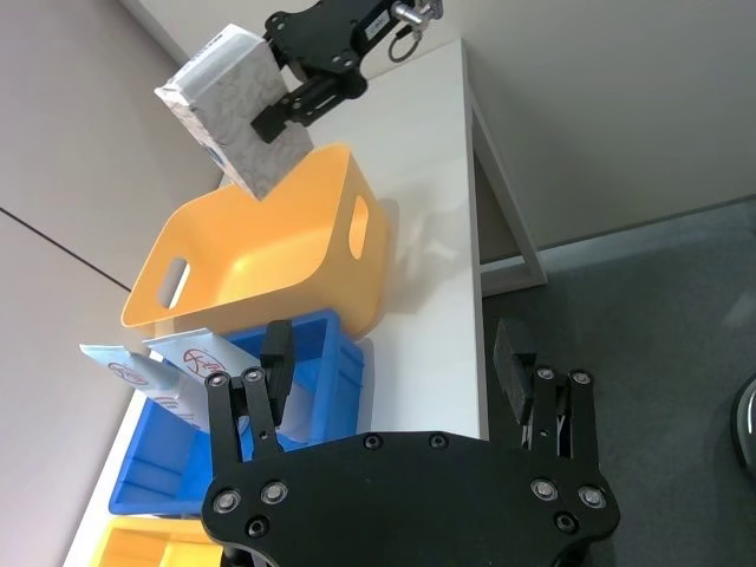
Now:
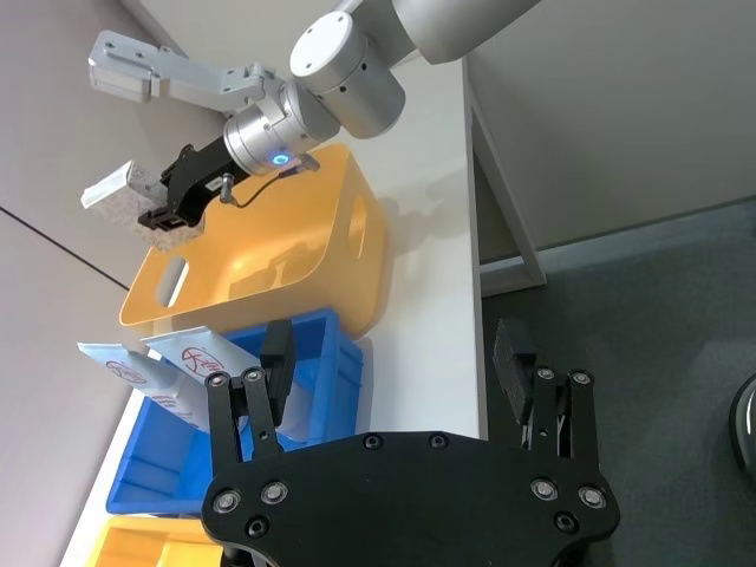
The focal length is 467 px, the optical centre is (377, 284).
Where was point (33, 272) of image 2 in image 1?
[35, 274]
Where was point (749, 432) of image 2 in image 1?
[750, 432]
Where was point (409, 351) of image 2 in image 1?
[409, 352]
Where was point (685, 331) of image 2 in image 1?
[686, 330]
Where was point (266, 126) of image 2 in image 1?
moved
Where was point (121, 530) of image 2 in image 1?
[123, 531]
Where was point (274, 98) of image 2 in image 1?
moved
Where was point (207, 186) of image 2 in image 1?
moved
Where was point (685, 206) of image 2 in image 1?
[686, 205]
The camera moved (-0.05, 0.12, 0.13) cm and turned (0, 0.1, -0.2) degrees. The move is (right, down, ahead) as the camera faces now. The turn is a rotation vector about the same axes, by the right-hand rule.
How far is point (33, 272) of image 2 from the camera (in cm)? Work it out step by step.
In image 1: (35, 274)
Lens distortion: small
Without the rotation = (35, 274) rotated by (0, -0.1, 0.2) degrees = (34, 273)
Disparity in x = 34 − 33 = 1 px, too small to triangulate
Depth ≈ 62.4 cm
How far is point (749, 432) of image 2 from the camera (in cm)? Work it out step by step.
In image 1: (750, 432)
Lens distortion: small
Without the rotation = (750, 432) rotated by (0, -0.1, 0.2) degrees = (748, 433)
Disparity in x = 748 − 749 = -1 px, too small to triangulate
Depth ≈ 72.6 cm
